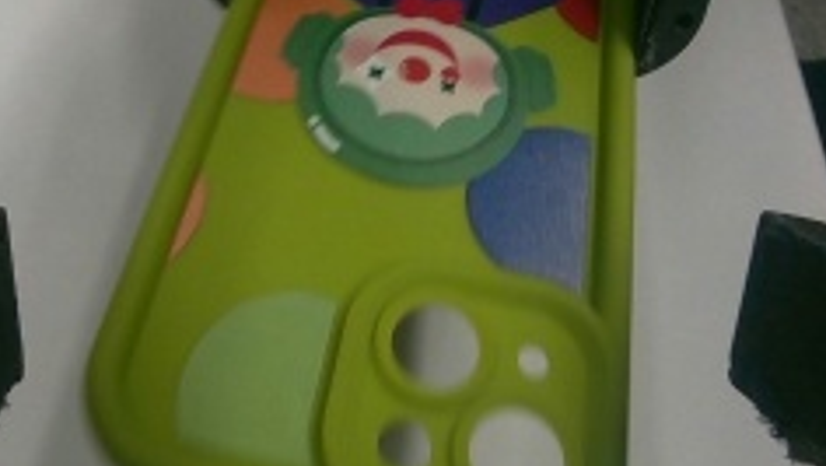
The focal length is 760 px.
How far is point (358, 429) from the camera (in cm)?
10.2
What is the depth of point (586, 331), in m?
0.108
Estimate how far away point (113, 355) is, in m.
0.108
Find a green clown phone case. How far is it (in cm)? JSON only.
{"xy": [355, 380], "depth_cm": 10.5}
